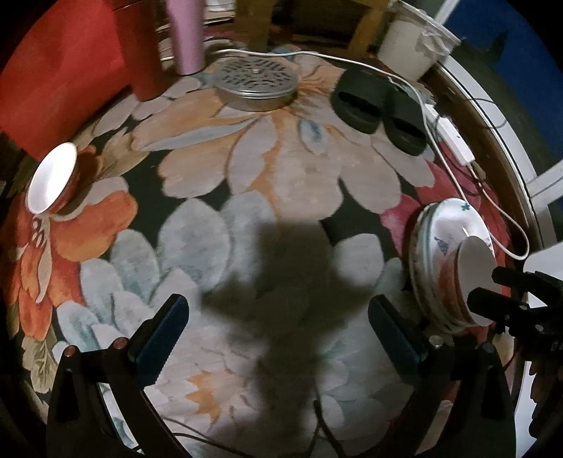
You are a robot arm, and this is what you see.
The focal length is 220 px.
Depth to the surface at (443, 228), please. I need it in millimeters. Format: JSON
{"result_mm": 251}
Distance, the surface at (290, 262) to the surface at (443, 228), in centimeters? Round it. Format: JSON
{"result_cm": 23}
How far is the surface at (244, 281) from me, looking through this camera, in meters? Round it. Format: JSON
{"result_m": 0.22}
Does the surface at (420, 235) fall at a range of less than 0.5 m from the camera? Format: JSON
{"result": true}
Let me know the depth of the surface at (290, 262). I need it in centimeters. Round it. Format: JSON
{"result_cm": 23}
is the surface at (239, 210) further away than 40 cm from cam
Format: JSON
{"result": false}
